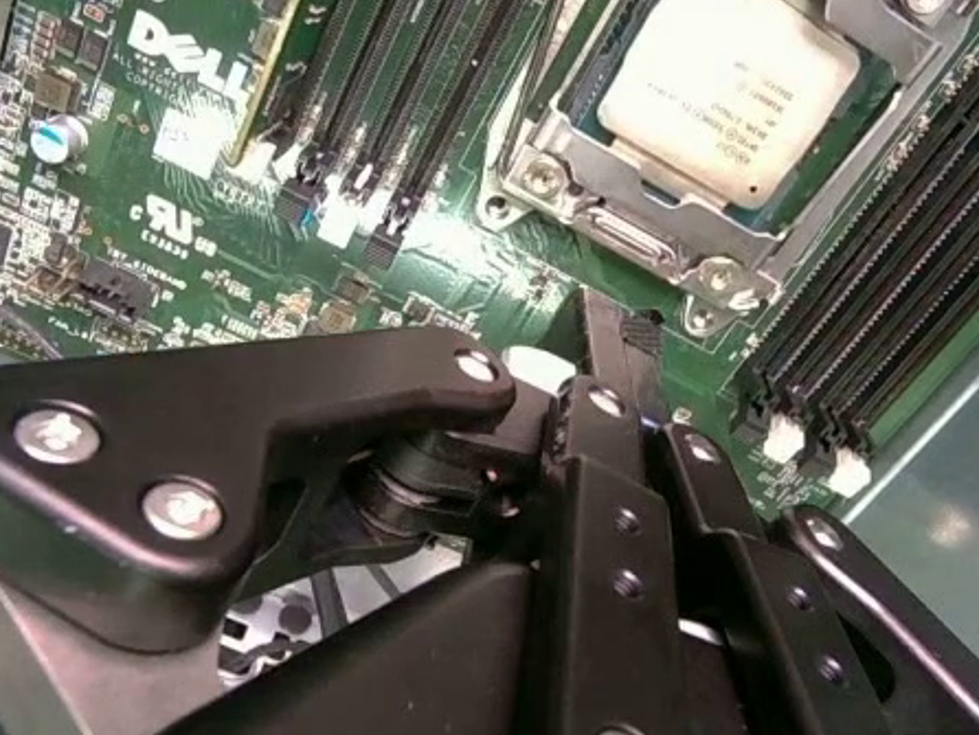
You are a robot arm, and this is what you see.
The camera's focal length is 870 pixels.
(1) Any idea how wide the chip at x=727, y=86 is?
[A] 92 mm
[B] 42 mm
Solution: [B] 42 mm
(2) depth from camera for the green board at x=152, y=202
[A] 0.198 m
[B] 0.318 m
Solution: [A] 0.198 m
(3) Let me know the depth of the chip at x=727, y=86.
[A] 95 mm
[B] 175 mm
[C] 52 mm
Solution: [B] 175 mm
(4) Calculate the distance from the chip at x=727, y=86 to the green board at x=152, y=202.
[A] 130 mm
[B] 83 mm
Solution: [A] 130 mm
